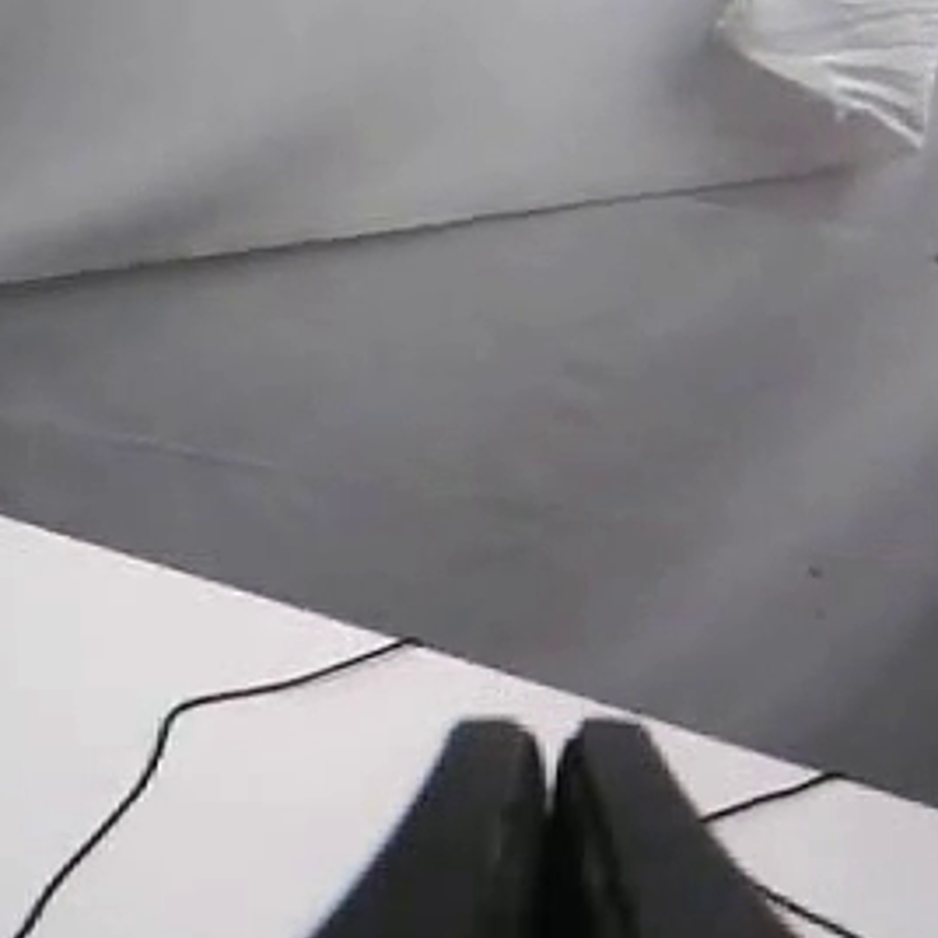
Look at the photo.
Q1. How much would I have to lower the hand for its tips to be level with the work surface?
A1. ~9.9 in.

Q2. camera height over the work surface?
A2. ~12.6 in.

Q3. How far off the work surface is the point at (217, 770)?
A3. ~0.0 in.

